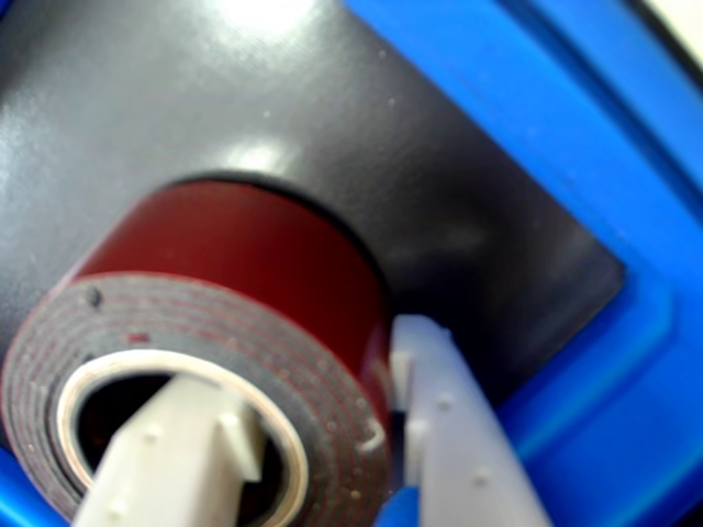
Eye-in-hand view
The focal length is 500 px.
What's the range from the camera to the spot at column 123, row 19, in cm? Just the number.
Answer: 11.8
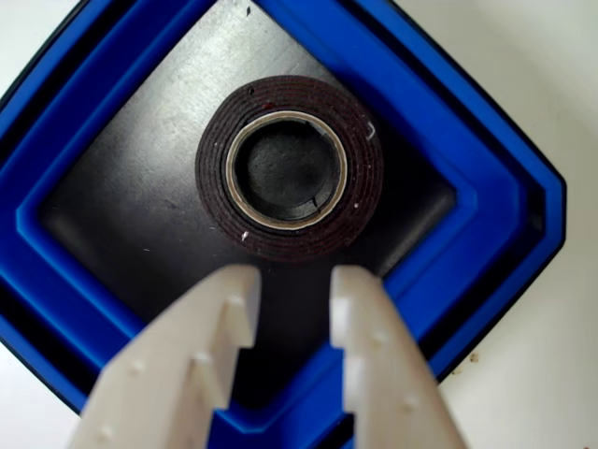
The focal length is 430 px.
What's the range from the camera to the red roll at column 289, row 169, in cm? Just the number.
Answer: 15.1
